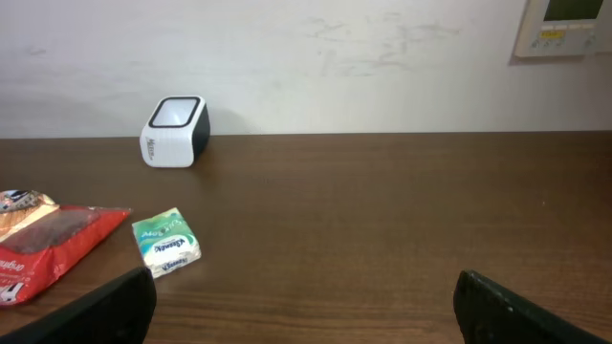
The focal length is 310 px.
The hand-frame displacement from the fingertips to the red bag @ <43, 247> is 26.3 cm left, 12.8 cm down and 17.6 cm forward.
